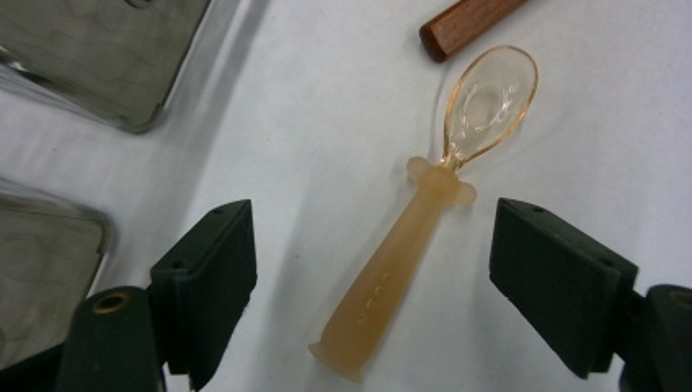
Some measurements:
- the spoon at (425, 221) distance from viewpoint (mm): 131
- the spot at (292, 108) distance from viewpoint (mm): 143
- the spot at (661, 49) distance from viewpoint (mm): 147
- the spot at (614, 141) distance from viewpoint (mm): 141
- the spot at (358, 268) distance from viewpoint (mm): 133
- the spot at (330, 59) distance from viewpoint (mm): 146
